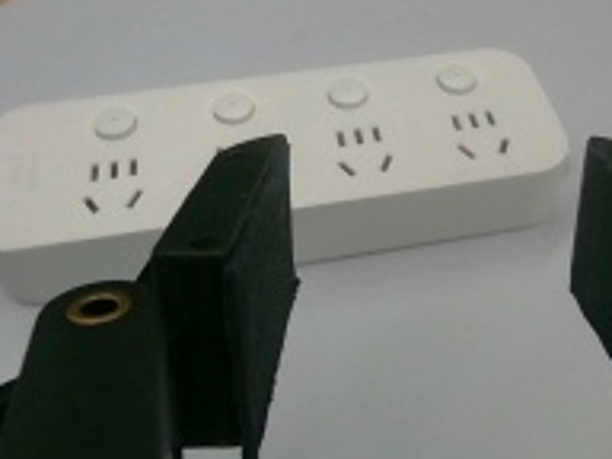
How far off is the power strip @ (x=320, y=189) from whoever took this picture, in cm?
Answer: around 23.2cm
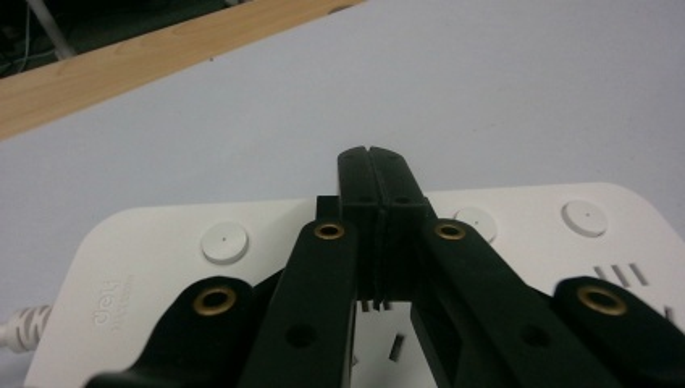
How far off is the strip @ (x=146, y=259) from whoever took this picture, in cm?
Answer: around 10.8cm
